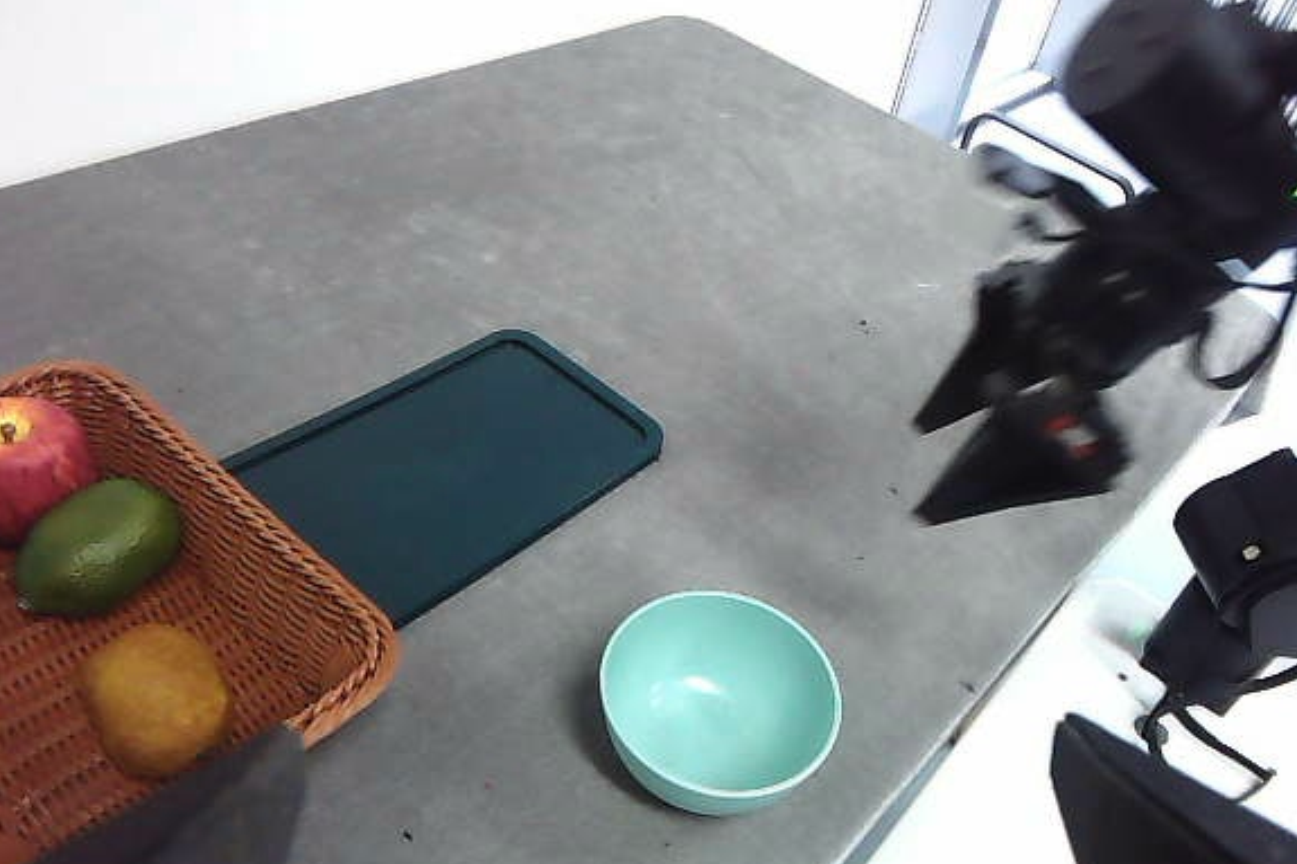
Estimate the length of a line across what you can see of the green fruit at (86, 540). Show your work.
Physical span ≈ 5.3 cm
Opposite edges: (59, 506), (129, 594)
Span in the image = √((129 − 59)² + (594 − 506)²) = 112 px
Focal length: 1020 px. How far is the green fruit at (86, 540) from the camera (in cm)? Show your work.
Depth = focal length × physical span ÷ span in the image = 1020 × 5.3 ÷ 112 = 48.3 cm
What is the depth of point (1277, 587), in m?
0.533
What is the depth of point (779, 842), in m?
0.510
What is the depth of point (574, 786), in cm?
51.2
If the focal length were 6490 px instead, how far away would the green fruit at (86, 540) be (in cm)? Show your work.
Depth = focal length × physical span ÷ span in the image = 6490 × 5.3 ÷ 112 = 307.1 cm
